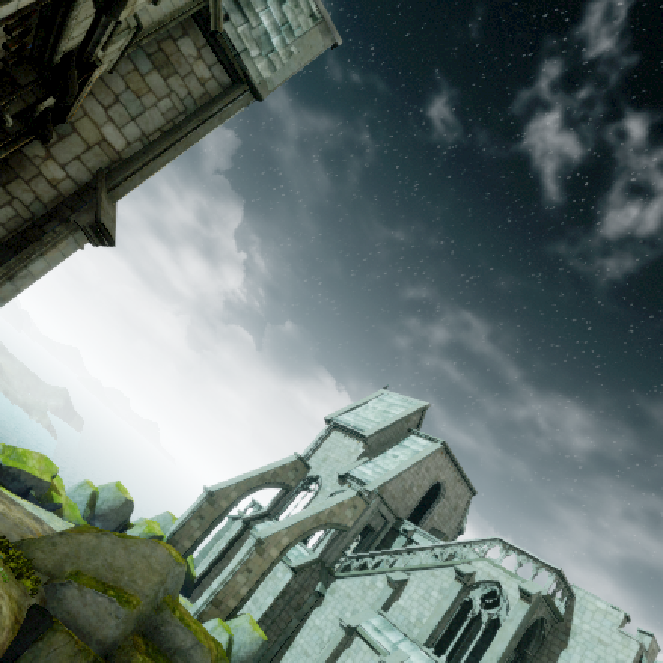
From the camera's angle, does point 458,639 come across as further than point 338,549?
No

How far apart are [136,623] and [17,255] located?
13.3 metres

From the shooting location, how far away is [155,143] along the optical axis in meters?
12.5

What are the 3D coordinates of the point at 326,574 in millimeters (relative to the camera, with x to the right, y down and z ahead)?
(-290, 14649, 27666)

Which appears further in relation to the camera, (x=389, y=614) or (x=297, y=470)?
(x=297, y=470)

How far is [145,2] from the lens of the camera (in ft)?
26.1

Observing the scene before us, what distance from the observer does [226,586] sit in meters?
24.4

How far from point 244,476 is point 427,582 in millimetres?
14108

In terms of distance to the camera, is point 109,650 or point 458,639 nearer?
point 109,650

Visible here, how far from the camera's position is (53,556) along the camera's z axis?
16.9m

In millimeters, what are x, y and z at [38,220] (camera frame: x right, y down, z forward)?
(-6566, -2411, 11264)

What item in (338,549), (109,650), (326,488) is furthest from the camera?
(326,488)

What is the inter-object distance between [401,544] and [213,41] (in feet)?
91.2

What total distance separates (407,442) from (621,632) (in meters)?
17.1

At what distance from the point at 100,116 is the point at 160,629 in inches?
668

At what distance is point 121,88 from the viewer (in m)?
12.1

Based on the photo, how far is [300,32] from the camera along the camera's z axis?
626 inches

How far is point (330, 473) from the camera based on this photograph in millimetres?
33713

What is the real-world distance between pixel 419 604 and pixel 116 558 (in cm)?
1503

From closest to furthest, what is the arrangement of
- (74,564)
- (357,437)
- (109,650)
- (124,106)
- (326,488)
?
(124,106) → (109,650) → (74,564) → (326,488) → (357,437)

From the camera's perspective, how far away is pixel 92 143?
11808mm

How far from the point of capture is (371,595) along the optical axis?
2543 cm

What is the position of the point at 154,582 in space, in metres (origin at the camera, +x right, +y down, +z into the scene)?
(-6.65, 9.52, 17.58)
